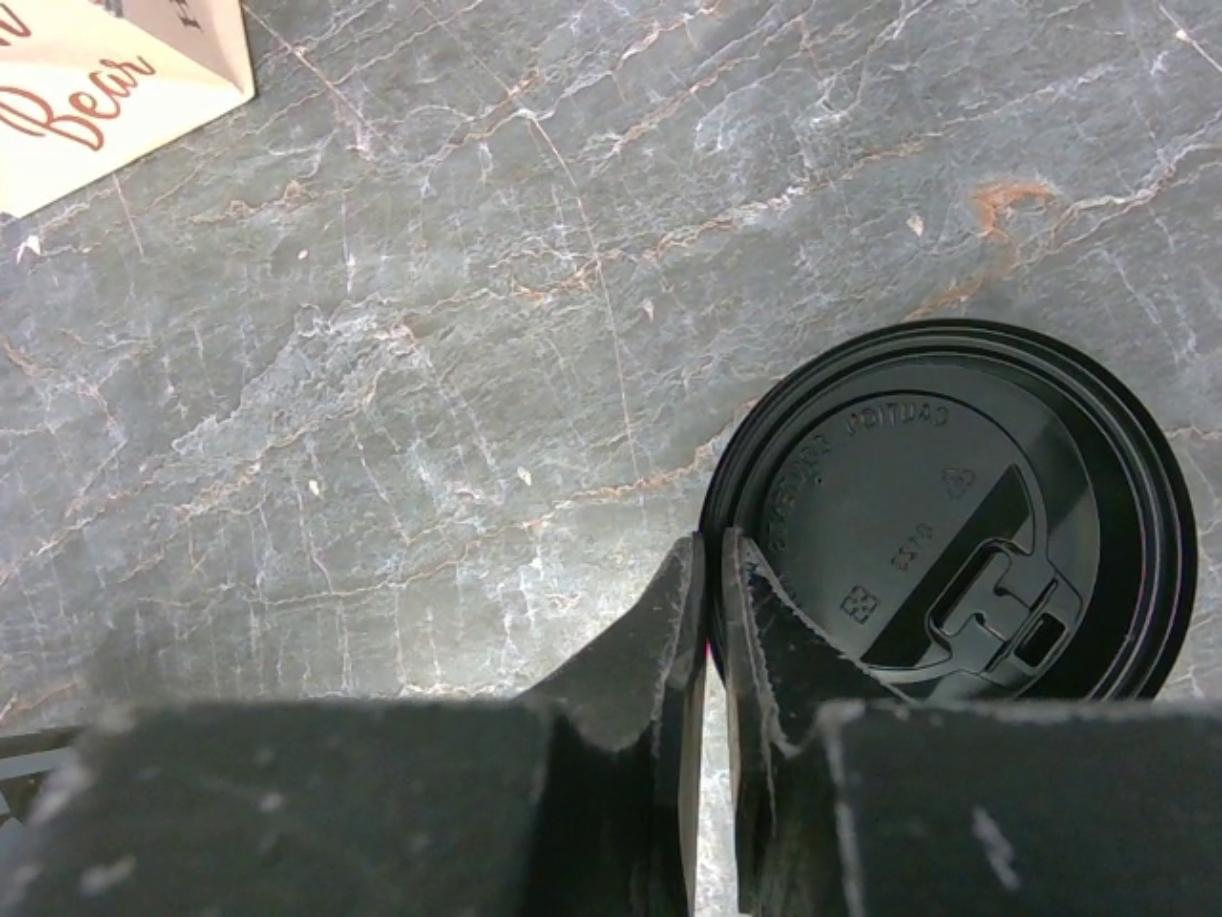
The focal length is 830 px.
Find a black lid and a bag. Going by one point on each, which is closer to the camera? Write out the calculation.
Black lid: at (949, 478), depth ≈ 14.9 cm
Bag: at (62, 81), depth ≈ 24.8 cm
Compare the depths: 14.9 < 24.8
Closer to the camera: black lid
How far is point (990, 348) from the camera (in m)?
0.148
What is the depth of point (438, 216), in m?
0.246
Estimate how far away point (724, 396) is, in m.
0.216
